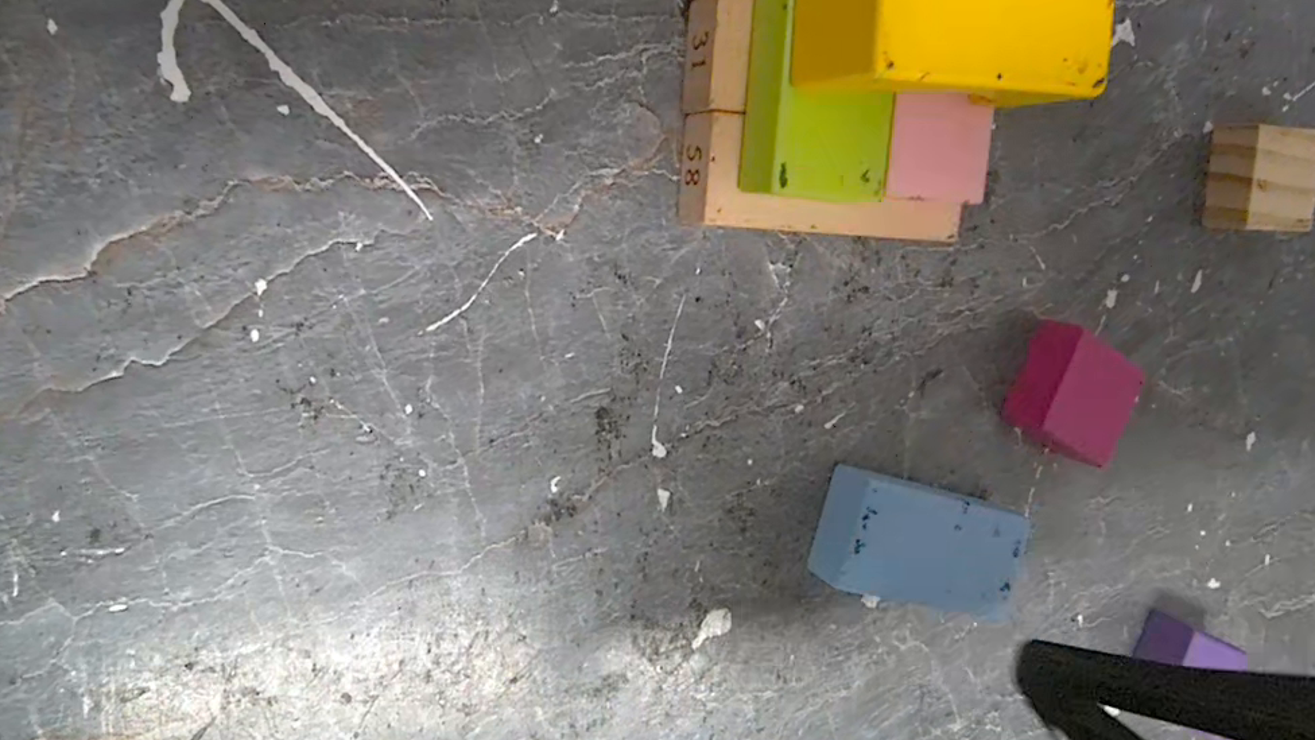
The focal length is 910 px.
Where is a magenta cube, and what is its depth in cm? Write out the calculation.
Position in the image: (1071, 390)
Edge pixels: (1047, 449), (1097, 337)
Size in pixels = sqrt((1097 - 1047)^2 + (449 - 337)^2) = 123 px
True size ≈ 3.3 cm
Distance = focal length * true size / size in pixels = 910 * 3.3 / 123 = 24.4 cm
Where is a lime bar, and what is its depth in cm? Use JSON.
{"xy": [814, 127], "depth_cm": 19.9}
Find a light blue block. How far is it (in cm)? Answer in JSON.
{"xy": [920, 541], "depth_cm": 24.5}
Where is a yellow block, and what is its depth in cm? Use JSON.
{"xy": [965, 2], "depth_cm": 17.2}
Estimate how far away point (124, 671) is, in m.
0.20
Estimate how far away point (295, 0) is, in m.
0.19
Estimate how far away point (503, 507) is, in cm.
21.9
